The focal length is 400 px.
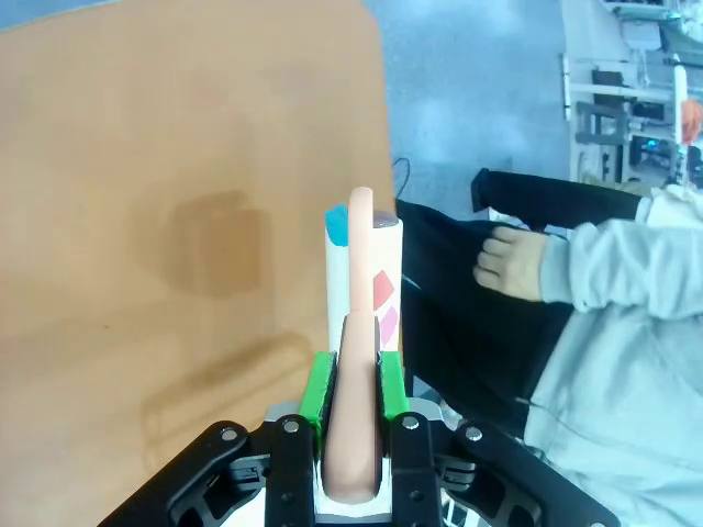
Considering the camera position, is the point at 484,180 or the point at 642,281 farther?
the point at 484,180

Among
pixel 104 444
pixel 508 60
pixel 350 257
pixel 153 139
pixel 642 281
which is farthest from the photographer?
pixel 508 60

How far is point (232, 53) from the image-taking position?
0.723 ft

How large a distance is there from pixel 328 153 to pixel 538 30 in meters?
2.407

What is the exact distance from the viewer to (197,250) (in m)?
0.244

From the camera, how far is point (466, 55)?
1.545 metres

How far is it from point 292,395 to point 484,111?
1.779m

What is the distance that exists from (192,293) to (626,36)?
15.877 ft

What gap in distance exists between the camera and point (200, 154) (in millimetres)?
228

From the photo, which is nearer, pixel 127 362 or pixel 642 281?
pixel 127 362

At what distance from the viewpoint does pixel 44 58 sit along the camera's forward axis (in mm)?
147

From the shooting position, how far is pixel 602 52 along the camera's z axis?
2601mm

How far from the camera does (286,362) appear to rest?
317 mm

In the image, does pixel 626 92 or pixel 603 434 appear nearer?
pixel 603 434

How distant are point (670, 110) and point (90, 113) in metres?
4.092

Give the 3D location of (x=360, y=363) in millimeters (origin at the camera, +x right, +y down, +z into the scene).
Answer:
(4, 35, 146)

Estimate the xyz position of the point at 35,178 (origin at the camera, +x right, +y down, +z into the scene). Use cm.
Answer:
(-17.2, -5.0, 16.5)

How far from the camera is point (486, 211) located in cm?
190.8

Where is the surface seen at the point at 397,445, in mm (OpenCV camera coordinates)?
(13, 46, 99)

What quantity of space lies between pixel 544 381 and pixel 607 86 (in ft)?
10.517

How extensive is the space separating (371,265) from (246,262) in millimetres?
119

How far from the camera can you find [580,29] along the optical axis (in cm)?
227.2

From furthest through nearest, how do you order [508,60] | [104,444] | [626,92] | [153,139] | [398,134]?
1. [626,92]
2. [508,60]
3. [398,134]
4. [104,444]
5. [153,139]
